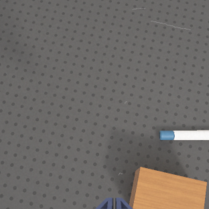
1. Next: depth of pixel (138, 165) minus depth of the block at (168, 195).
Roughly 5.2 cm.
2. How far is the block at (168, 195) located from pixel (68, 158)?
Roughly 10.4 cm.
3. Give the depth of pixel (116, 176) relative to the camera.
Maybe 28.5 cm.
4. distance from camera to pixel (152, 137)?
29.6 cm or so.
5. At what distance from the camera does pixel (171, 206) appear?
Close to 23.4 cm.
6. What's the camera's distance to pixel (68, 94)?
That's 31.0 cm.
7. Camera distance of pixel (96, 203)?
Depth: 27.9 cm.
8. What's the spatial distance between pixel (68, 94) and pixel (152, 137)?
Around 9.8 cm.
